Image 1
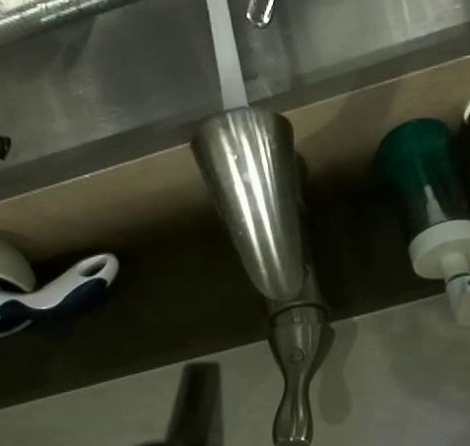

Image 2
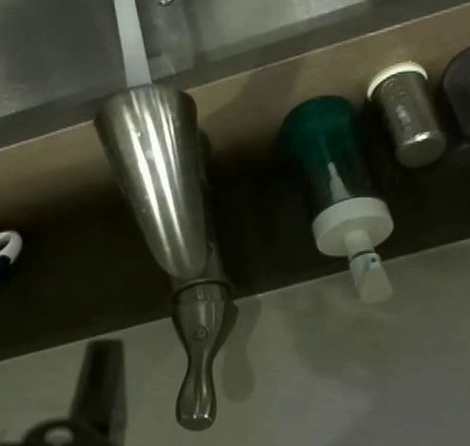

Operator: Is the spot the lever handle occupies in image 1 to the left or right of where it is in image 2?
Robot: right
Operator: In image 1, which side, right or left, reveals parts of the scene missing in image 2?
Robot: left
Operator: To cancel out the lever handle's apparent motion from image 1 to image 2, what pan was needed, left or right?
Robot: left
